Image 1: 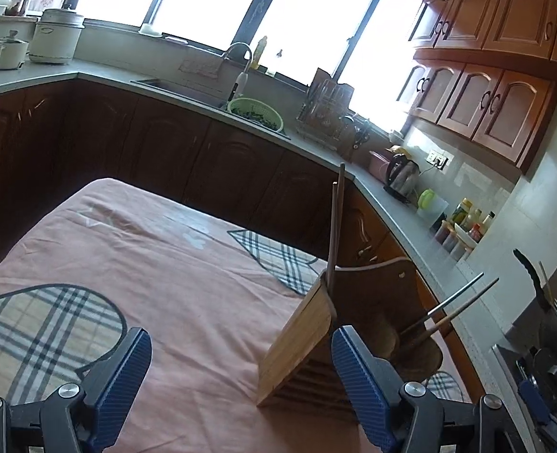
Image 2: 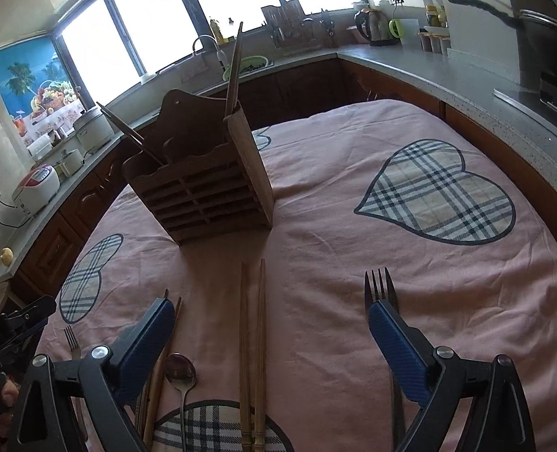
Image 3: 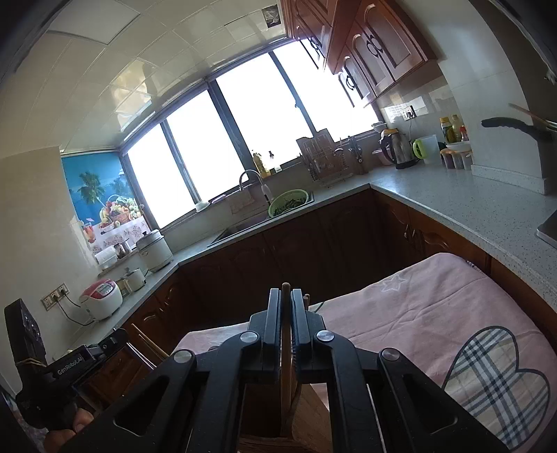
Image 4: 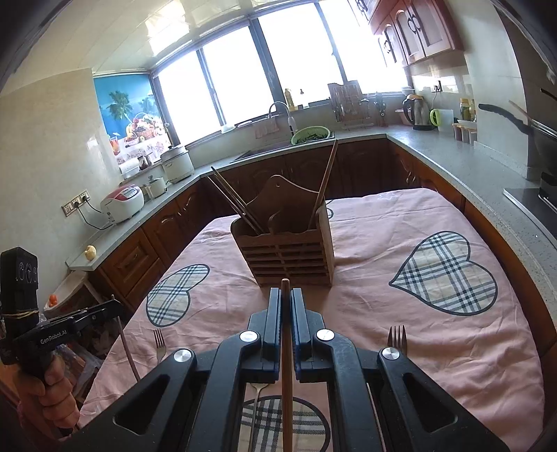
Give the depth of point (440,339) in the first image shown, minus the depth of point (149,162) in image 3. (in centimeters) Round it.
-142 centimeters

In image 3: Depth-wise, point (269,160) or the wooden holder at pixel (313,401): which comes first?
The wooden holder at pixel (313,401)

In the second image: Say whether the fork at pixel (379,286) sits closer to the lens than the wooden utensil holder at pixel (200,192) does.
Yes

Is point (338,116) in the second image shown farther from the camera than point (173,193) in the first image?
No

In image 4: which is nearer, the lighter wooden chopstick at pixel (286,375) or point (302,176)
The lighter wooden chopstick at pixel (286,375)

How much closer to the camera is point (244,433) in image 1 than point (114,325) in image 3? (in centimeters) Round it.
57 centimeters

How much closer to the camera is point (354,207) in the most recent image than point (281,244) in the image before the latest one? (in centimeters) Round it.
78 centimeters

